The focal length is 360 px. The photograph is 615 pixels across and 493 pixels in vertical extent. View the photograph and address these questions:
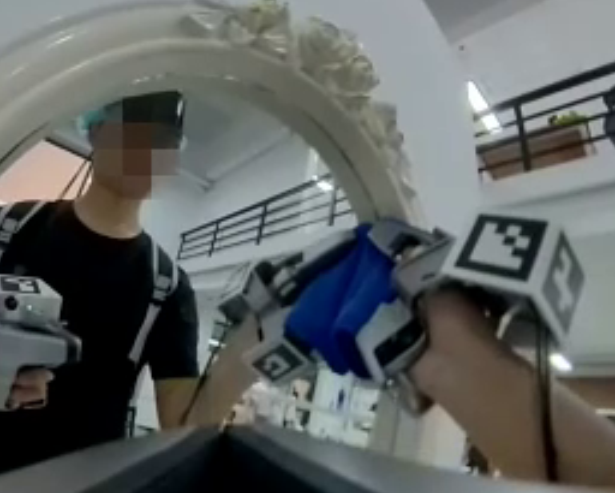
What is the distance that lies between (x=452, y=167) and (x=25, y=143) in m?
0.681

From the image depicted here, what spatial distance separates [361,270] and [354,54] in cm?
21.1

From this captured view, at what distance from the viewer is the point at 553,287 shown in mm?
217

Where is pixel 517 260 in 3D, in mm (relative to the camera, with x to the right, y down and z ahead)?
(134, 9, 227)

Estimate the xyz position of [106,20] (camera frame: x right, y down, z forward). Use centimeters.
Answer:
(-12.2, -15.0, 18.8)

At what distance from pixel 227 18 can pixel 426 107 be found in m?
0.474

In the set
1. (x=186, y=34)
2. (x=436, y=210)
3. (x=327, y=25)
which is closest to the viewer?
(x=186, y=34)

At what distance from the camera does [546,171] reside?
2.364m

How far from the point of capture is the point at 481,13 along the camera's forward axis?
136.43 inches

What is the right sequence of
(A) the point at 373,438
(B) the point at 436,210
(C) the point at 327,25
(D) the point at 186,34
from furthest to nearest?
(B) the point at 436,210 → (A) the point at 373,438 → (C) the point at 327,25 → (D) the point at 186,34

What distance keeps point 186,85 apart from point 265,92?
0.082m

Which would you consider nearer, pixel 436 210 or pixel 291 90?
pixel 291 90

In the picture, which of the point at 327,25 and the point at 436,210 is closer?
the point at 327,25

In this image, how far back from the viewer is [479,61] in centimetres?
403.6

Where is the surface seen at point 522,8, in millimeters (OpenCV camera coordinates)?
(2298, -2355, 3225)

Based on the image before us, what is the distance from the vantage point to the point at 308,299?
1.234 feet

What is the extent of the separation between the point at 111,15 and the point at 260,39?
0.407 feet

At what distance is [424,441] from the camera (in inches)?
15.59

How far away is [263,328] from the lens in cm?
38.8

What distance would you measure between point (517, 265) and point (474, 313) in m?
0.046

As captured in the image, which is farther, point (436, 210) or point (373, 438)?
point (436, 210)

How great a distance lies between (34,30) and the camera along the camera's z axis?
15.8 cm

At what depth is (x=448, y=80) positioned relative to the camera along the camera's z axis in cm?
77.8
